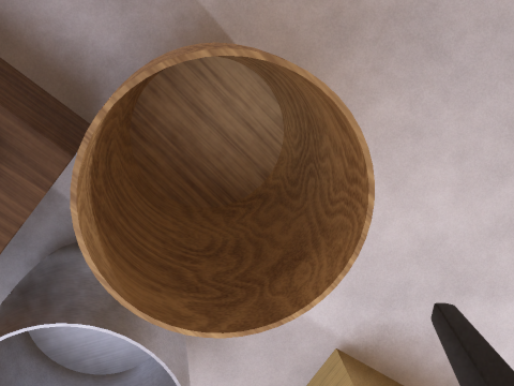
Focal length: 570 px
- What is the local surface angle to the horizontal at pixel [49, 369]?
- About 80°.
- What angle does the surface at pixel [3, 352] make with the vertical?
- About 6°.
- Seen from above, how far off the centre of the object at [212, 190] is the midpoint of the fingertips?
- About 0.013 m.
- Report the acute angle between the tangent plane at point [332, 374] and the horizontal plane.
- About 90°.
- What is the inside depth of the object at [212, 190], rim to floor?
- About 0.097 m.
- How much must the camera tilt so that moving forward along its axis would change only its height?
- About 20°.
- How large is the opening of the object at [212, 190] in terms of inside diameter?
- About 0.088 m.
